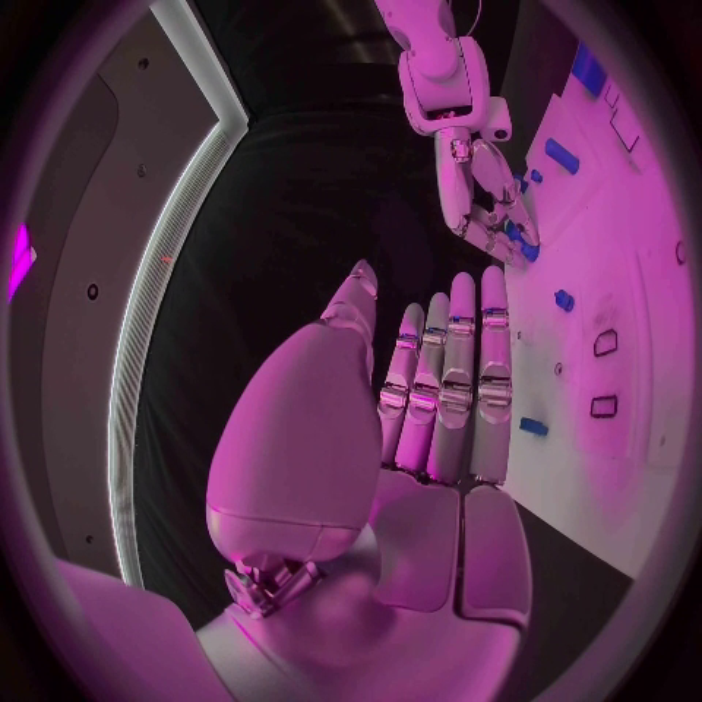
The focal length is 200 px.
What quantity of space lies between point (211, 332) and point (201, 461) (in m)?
0.514

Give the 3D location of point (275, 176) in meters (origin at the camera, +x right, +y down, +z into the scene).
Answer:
(-0.429, -0.771, 0.875)

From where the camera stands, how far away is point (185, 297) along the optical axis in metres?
0.906

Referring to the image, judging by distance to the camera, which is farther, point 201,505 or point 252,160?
point 252,160

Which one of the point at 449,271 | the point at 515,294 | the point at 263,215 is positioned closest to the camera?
the point at 515,294

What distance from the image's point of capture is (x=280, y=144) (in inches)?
36.45

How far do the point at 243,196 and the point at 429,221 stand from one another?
3.312 ft

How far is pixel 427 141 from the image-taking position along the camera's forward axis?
739 millimetres

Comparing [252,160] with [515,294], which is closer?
[515,294]

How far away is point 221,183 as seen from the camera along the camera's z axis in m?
1.000

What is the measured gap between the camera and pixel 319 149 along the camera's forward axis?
84.2 cm

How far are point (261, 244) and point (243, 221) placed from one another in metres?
0.225

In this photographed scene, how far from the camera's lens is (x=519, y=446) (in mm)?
168

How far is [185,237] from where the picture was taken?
38.86 inches

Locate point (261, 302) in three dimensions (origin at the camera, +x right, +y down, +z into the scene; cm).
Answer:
(-39.1, -16.9, 77.3)

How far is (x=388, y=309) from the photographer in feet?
2.194

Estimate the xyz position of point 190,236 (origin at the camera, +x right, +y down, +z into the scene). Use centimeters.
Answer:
(-110.8, -63.1, 98.6)

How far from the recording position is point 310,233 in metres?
0.766

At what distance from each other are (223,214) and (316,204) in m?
0.652

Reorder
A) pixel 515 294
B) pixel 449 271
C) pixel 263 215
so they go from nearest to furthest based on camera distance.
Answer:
pixel 515 294, pixel 449 271, pixel 263 215

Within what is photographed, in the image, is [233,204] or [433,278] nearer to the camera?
[433,278]

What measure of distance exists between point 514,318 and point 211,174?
1.799m

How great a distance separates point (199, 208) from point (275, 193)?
0.736 metres
